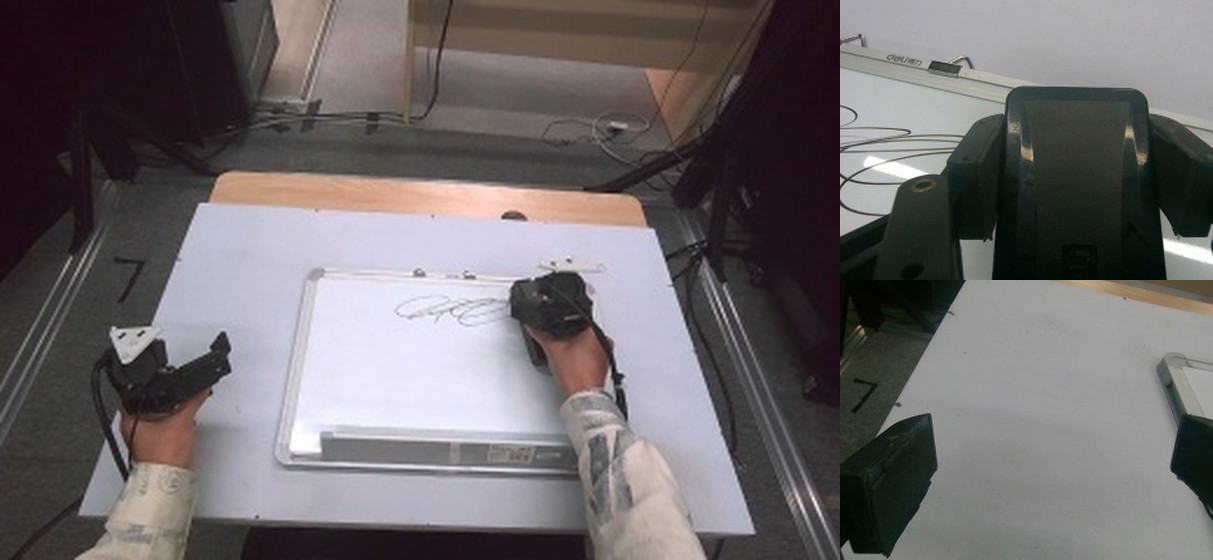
Along the viewing direction, how far away is the black eraser located at (1078,176)? Tell me briefly. Roughly 8.3 centimetres from the viewpoint.
Find how much deeper the point at (991,25) is than the point at (1120,112) in this image. Answer in a sentence. The point at (991,25) is 10.7 centimetres farther back.
What is the distance between the camera and the point at (983,206)? Tell me briefly. Roughly 7.6 centimetres from the viewpoint.
Work out which of the point at (840,160) and the point at (1027,72) is closer to the camera. Answer in a sentence. The point at (840,160) is nearer the lens.
What is the Euclidean distance between the point at (1027,72) and the black eraser located at (1078,176)? Tell me briefly. Best guess: 11.0 centimetres.
